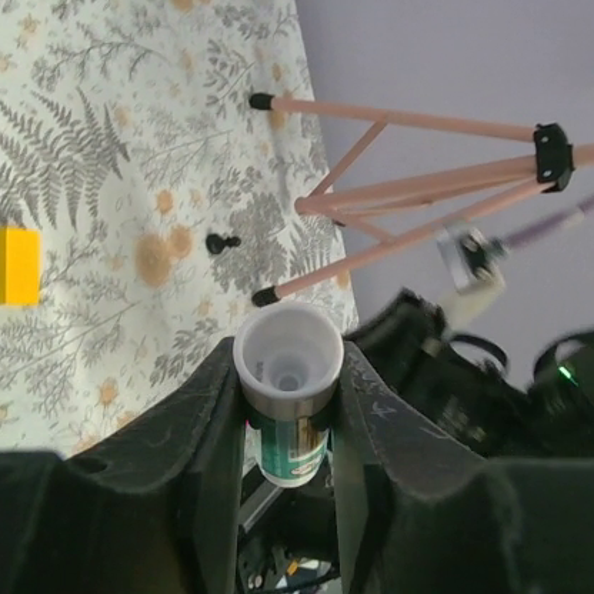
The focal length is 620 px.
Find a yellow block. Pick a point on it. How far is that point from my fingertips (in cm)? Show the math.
Where the fingertips would meet: pixel (288, 352), depth ≈ 14.9 cm
Yellow block: pixel (19, 243), depth ≈ 39.9 cm
Ahead = object depth - fingertip depth = 39.9 - 14.9 = 25.0 cm
Right of the fingertips ≈ -17.9 cm
Down from the fingertips ≈ -3.9 cm
Total distance = √(ahead² + right² + down²) = √(25.0² + (-17.9)² + (-3.9)²) = 31.0 cm
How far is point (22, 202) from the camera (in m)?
0.418
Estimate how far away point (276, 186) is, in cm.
71.0
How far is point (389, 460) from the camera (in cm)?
7.7
